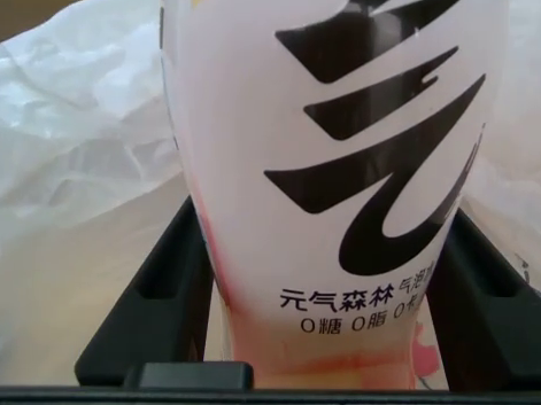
Prompt: How far is the bottle at (337, 166) from where the picture was taken (centimetres)? Roughly is fine.
Response: 6 cm.

Prompt: From the camera, how far is the spot at pixel (236, 137) (centimetres)? Roughly is fine.
Response: 6 cm.

Prompt: Give me the depth of the spot at pixel (317, 270). Report lengths in centimetres. Roughly is fine.
Response: 7 cm.

Prompt: How far back from the lens is the spot at pixel (480, 350) (centimetres)? Roughly is fine.
Response: 7 cm.

Prompt: How far do you reckon the spot at pixel (480, 350) is from the bottle at (337, 166) (centimetres)? Roughly is fine.
Response: 5 cm.

